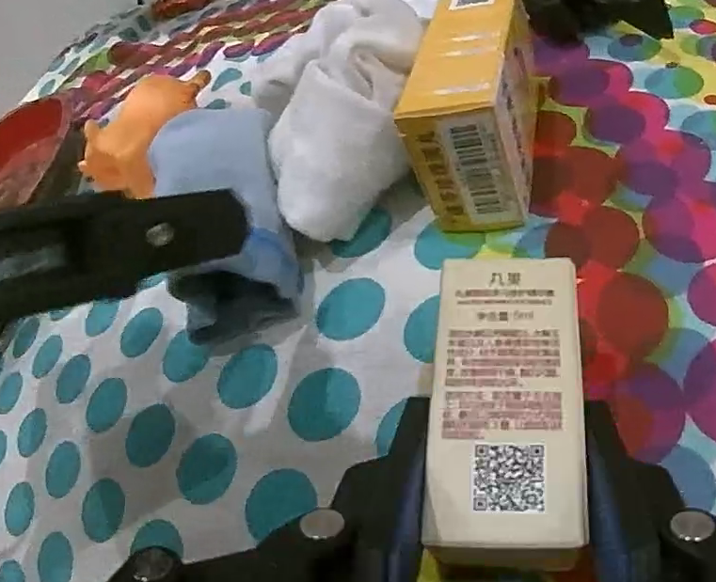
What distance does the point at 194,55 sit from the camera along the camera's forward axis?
417 mm

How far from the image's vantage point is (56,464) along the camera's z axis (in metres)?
0.213

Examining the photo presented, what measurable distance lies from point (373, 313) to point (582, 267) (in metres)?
0.068

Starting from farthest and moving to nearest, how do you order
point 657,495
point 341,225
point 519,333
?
1. point 341,225
2. point 519,333
3. point 657,495

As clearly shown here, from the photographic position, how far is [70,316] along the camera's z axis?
0.886 feet

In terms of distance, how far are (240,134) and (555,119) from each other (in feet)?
0.407

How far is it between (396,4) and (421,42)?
58 mm

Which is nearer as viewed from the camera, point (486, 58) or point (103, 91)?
point (486, 58)

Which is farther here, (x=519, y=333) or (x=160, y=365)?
(x=160, y=365)

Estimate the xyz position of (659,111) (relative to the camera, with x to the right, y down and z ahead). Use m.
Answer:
(0.112, -0.069, 0.190)

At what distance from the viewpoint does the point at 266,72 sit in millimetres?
264

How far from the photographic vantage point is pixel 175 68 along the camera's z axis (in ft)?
1.377

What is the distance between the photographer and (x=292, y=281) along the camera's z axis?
0.197 m

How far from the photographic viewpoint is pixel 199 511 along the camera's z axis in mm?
171

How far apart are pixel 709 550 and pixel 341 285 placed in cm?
15.5

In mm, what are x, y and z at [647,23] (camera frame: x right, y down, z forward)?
(116, -113, 200)

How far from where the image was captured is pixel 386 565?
0.072 metres

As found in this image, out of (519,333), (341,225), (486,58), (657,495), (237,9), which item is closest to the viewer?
(657,495)

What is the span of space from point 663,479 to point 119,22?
0.625 m

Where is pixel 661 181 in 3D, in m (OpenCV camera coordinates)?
(0.099, -0.036, 0.170)

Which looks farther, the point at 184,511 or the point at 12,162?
the point at 12,162

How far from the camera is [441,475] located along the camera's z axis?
0.101 meters

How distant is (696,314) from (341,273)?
4.69 inches
